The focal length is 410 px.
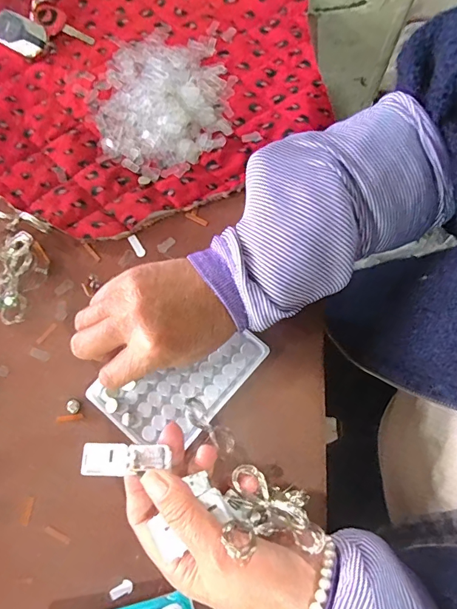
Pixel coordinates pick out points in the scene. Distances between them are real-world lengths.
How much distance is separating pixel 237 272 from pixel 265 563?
0.597 feet

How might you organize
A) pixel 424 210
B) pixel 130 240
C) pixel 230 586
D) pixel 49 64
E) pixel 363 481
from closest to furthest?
pixel 230 586 < pixel 424 210 < pixel 130 240 < pixel 49 64 < pixel 363 481

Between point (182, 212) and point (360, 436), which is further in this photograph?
point (360, 436)

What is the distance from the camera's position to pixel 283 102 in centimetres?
42.5

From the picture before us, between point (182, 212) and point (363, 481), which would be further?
point (363, 481)

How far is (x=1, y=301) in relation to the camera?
0.352 m

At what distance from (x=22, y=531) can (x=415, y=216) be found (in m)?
0.378

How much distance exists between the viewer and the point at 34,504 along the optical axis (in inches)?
12.36

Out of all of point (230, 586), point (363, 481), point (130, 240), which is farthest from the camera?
point (363, 481)

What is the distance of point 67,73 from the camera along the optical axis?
441 millimetres

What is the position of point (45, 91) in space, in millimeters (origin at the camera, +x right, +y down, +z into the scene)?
(-190, -219, 439)

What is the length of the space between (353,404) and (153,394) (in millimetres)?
346

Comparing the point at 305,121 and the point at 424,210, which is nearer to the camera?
the point at 424,210

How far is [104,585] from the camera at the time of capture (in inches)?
11.63

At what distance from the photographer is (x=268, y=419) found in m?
0.332

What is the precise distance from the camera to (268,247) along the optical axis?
300mm

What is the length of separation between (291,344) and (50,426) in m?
0.213

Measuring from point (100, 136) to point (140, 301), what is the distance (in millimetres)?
225

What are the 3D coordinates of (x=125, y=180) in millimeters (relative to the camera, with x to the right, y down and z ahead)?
(-98, -117, 399)

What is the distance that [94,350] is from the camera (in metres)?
0.282

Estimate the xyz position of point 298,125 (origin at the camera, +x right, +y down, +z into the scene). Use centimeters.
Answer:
(6.8, -17.3, 41.4)

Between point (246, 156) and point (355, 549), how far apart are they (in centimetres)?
33.8

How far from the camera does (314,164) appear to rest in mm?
285
